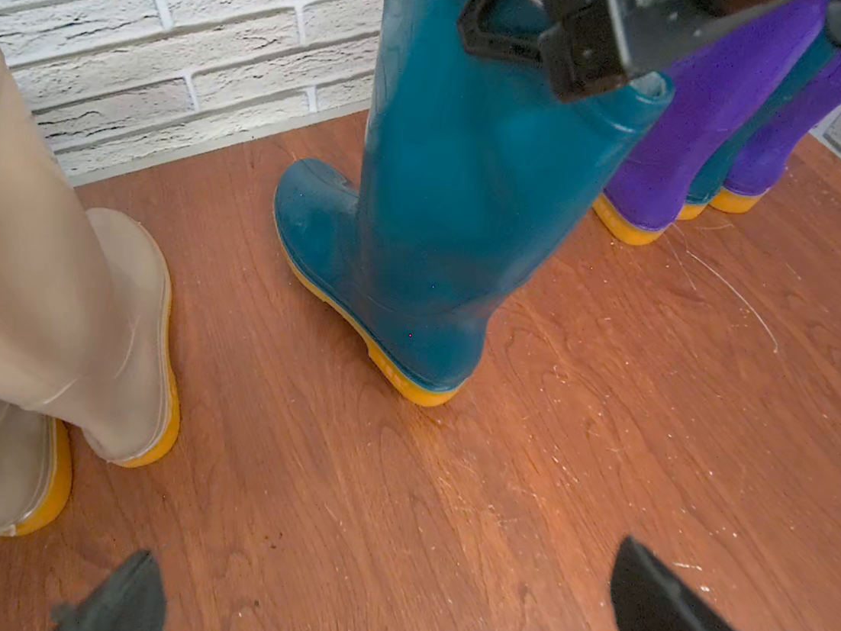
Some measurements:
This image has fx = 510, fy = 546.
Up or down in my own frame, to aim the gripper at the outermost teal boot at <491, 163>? up
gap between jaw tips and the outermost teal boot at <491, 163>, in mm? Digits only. 179
